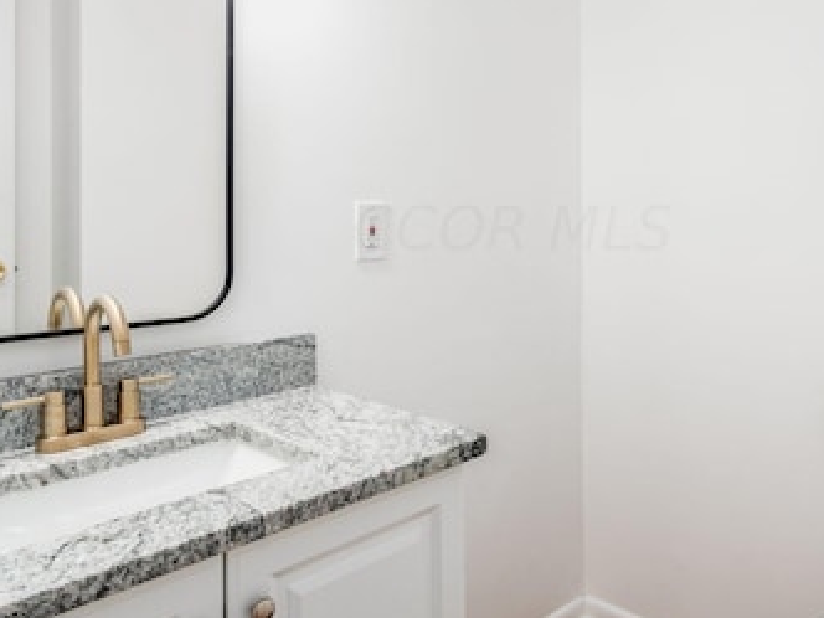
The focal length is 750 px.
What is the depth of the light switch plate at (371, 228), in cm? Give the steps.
Edges: (372, 201), (372, 261)
True span ≈ 13.8 cm
Apparent span = 261 - 201 = 60 px
Distance = focal length × true span / apparent span = 750 × 13.8 / 60 = 172.5 cm
